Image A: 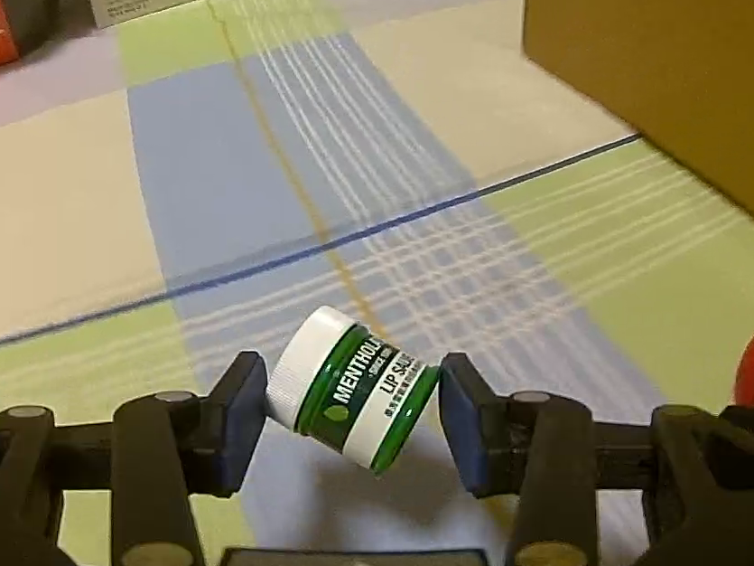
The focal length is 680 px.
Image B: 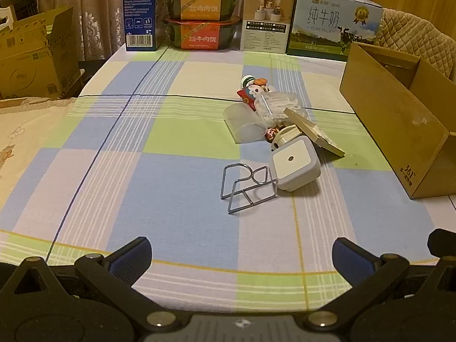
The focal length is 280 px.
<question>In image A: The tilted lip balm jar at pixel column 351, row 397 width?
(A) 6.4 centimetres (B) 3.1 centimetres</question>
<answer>B</answer>
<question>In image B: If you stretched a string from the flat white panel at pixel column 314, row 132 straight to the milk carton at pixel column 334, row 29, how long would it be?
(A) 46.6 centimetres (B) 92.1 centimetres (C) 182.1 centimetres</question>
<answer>A</answer>
